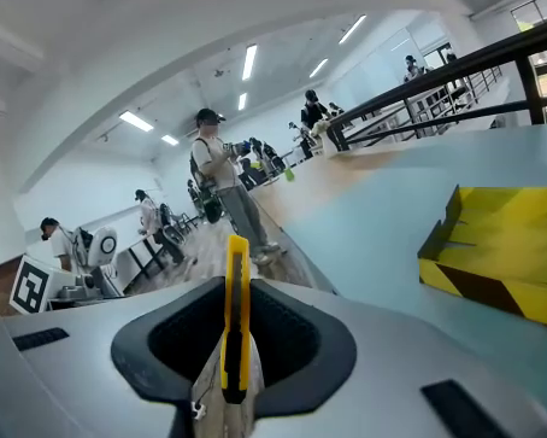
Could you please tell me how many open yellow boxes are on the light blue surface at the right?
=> There is one open yellow box on the light blue surface.
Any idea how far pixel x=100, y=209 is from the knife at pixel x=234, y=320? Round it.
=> Around 3.8 m, point to point.
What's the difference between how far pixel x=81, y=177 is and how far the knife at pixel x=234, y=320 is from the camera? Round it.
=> Pixel x=81, y=177 is farther by 1.9 m.
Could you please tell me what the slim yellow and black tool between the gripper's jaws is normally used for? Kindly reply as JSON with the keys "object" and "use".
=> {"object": "utility knife", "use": "cutting materials such as cardboard, paper or tape"}
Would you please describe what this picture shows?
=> A gripper holds a yellow and black utility knife near a light blue tabletop with a yellow open box on it, while several people in dark caps work among equipment in a bright white room.
